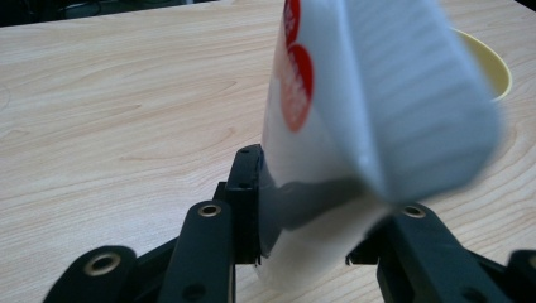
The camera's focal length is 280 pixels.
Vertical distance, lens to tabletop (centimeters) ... 20
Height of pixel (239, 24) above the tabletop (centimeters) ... 0
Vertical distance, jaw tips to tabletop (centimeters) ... 10
